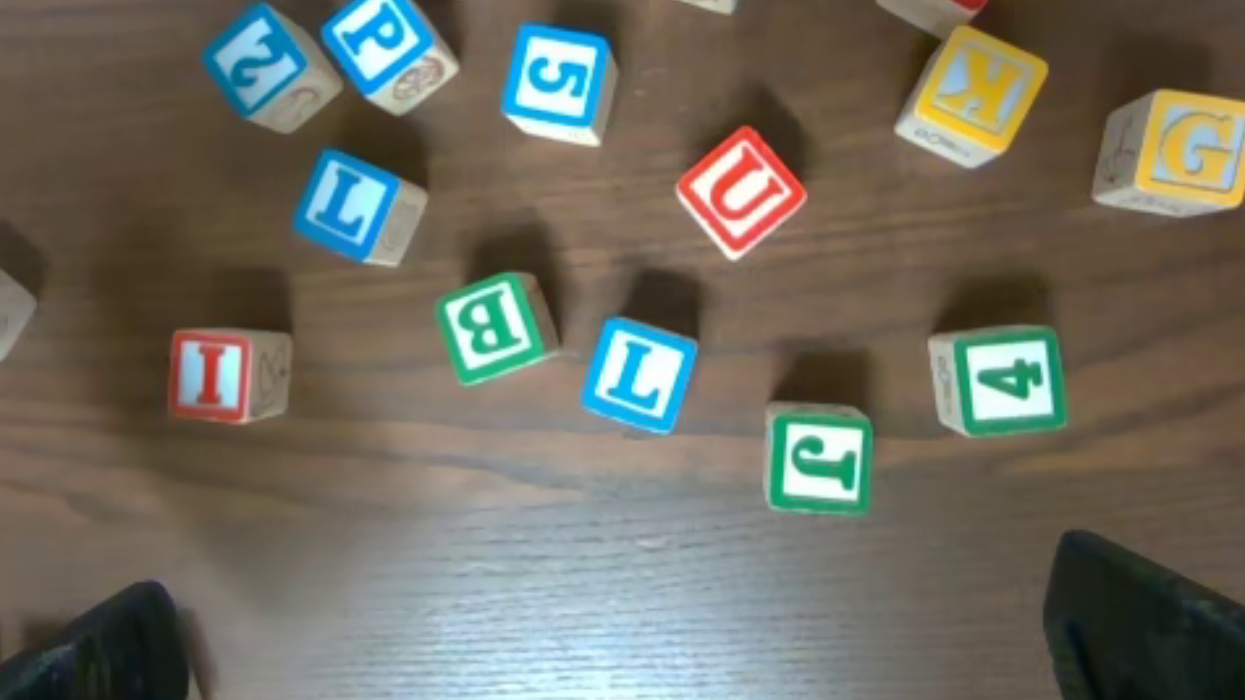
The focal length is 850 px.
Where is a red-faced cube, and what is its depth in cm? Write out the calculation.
Position in the image: (737, 192)
Endpoints: (701, 227), (781, 158)
Span in the image = √((781 - 701)² + (227 - 158)²) = 106 px
True span ≈ 3.2 cm
Depth = focal length · true span / span in the image = 850 · 3.2 / 106 = 25.7 cm
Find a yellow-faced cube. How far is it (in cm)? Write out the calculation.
Position in the image: (981, 79)
Endpoints: (943, 155), (1000, 42)
Span in the image = √((1000 - 943)² + (155 - 42)²) = 127 px
True span ≈ 3.7 cm
Depth = focal length · true span / span in the image = 850 · 3.7 / 127 = 24.8 cm
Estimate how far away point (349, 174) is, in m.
0.285
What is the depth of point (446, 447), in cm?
31.3
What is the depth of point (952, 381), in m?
0.264
